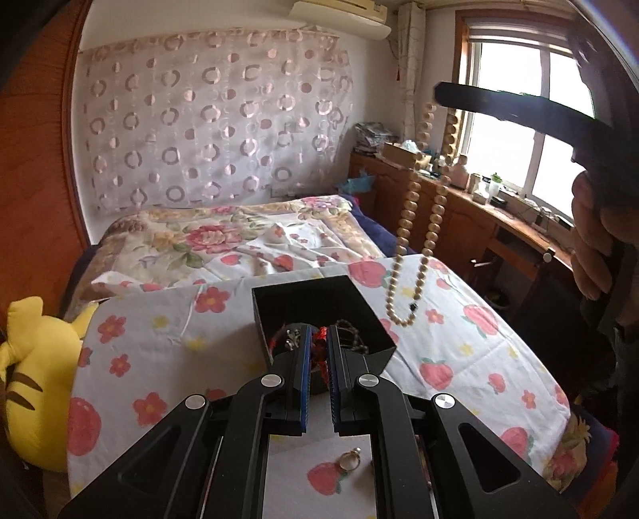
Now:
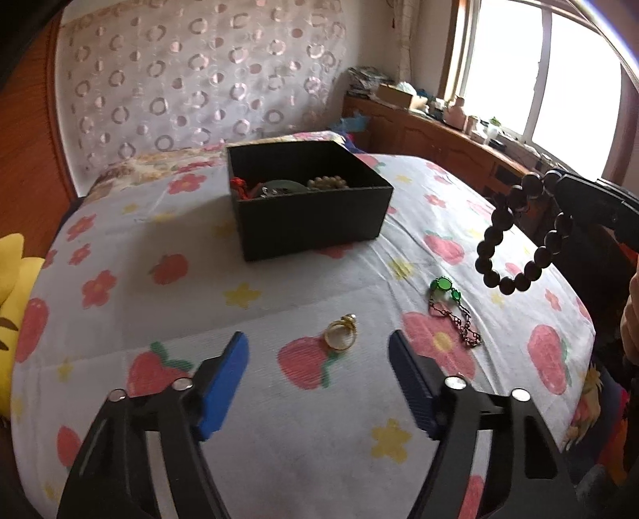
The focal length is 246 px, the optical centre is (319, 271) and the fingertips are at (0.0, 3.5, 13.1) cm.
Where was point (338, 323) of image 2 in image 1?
[347, 453]
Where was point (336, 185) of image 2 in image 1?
[350, 333]
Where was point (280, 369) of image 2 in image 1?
[308, 483]
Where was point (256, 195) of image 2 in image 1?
[282, 340]
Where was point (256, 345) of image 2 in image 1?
[291, 469]
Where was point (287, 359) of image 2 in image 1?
[313, 477]
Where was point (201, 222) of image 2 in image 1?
[233, 357]
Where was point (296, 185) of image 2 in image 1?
[315, 331]
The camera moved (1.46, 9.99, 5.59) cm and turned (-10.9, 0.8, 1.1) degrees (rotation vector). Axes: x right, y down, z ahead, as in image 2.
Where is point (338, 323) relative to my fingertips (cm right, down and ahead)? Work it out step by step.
Match in image 1: (347, 453)
Lens distortion: too large to triangulate
Estimated depth ≈ 15.8 cm
Right of the camera = (x − centre x) × depth / focal length = (338 − 319) × 15.8 / 246 = 1.2 cm
Down from the camera = (y − centre y) × depth / focal length = (323 − 271) × 15.8 / 246 = 3.3 cm
Offset = (right, down, depth) − fingertips = (1.2, 3.3, 15.8) − (0.0, 3.5, 13.1) = (1.2, -0.2, 2.7) cm
Would closing now pinch that exact spot? no
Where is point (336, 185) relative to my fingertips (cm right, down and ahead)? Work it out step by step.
Match in image 1: (350, 333)
Lens distortion: small
With the camera's turn undone = (350, 333) rotated by (10.9, -0.8, -1.1) degrees = (346, 284)
Disparity in y = 284 − 185 = 99 px
Pixels from centre = 284 − 271 = 13 px
Depth = (focal length × move down − pixels from centre × move ahead) / disparity = (246 × 9.99 − 13 × 5.59) / 99 = (2457.54 − 72.67) / 99 = 2384.87 / 99 = 24.1 cm
Right of the camera ≈ 1.8 cm
Down from the camera ≈ -8.8 cm
Offset = (right, down, depth) − fingertips = (1.8, -8.8, 24.1) − (0.0, 3.5, 13.1) = (1.8, -12.3, 11.0) cm
Would closing now pinch that exact spot? no
